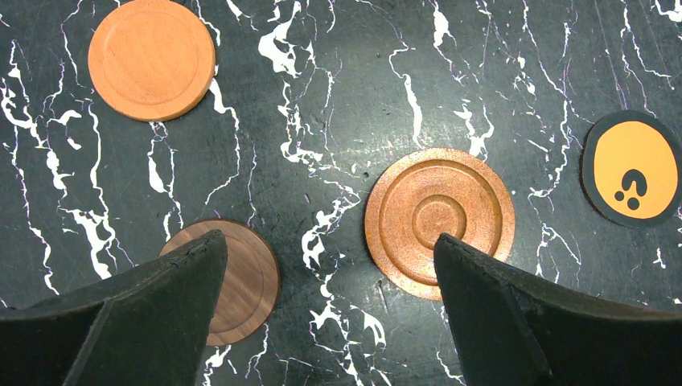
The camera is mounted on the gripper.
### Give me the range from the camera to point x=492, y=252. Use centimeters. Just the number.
25.0

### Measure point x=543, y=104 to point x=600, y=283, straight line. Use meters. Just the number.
0.143

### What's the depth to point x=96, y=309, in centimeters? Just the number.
6.9

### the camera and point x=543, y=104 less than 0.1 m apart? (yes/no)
No.

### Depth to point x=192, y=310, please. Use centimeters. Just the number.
11.4

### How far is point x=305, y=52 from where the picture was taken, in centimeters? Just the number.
26.1

